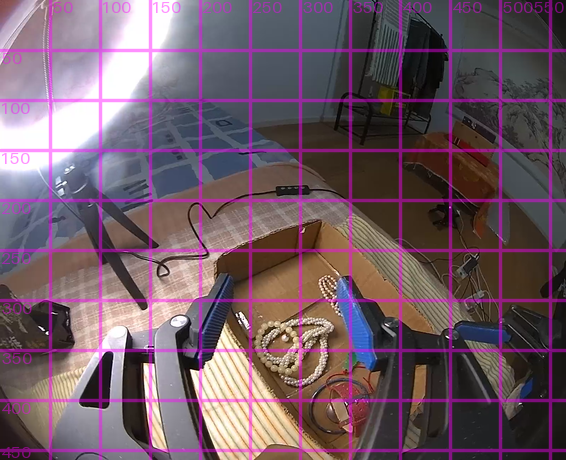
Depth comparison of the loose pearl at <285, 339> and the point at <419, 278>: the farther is the point at <419, 278>.
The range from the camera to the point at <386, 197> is 43.6 inches.
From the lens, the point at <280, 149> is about 25.0 inches away.
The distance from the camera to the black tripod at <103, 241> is 7.6 inches.
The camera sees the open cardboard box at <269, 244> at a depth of 10.9 inches.
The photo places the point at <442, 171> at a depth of 46.7 inches.
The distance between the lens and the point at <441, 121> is 87.7 inches.
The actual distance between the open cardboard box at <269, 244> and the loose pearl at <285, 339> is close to 4.7 inches.
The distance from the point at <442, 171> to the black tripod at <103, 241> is 66.5 inches.
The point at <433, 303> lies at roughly 10.9 inches from the camera.
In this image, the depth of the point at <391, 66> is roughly 53.6 inches.
